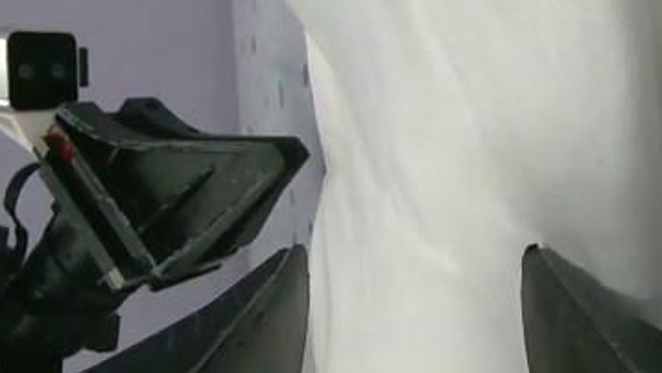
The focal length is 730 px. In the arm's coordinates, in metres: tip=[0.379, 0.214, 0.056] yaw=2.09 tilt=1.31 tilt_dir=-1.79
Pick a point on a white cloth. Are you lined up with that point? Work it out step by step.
White cloth: pixel (565, 24)
Spot straight below the gripper: (506, 257)
Error right in the image ≈ 0.035 m
Error up in the image ≈ 0.048 m
Image right, in the arm's axes = (cos(yaw), sin(yaw)) = (cos(2.09), sin(2.09)) = (-0.496, 0.868)
Image up, in the arm's axes = (-sin(yaw), cos(yaw)) = (-0.868, -0.496)
Move = error right * image right + error up * image up = 0.035 * (-0.496, 0.868) + 0.048 * (-0.868, -0.496) = (-0.059, 0.007) m
New position = tip + move = (0.379, 0.214) + (-0.059, 0.007) = (0.320, 0.221) m
Distance to move = sqrt((-0.059)^2 + 0.007^2) = 0.059 m
Lined up (within 0.02 m)? 0.059 >= 0.02, so no
